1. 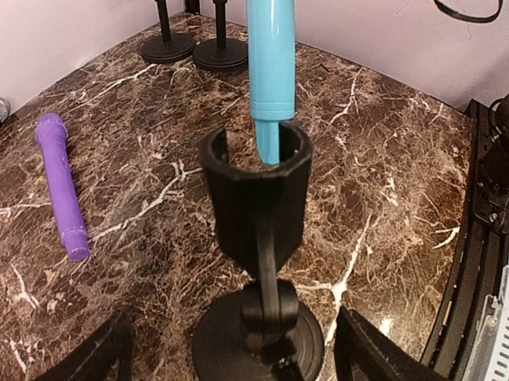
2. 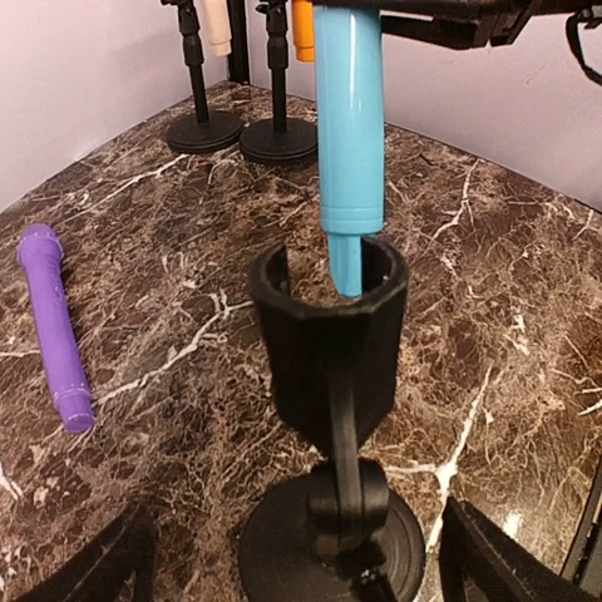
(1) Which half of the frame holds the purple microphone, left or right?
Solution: Left
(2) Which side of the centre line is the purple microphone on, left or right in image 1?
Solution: Left
